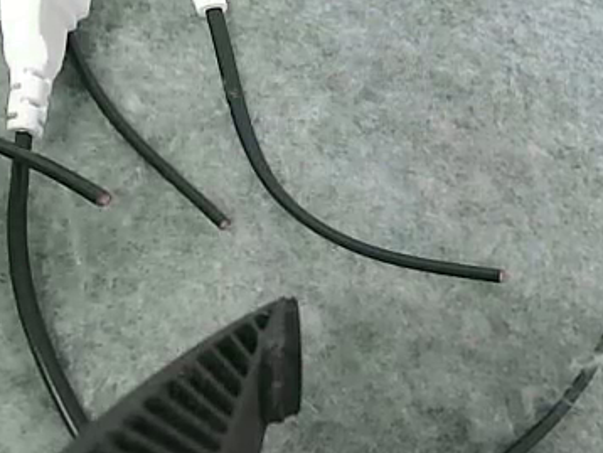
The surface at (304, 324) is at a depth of 7 inches.
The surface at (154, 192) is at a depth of 8 inches.
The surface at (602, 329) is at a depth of 8 inches.
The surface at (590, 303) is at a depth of 8 inches.
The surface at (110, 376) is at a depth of 7 inches.
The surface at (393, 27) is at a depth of 9 inches.
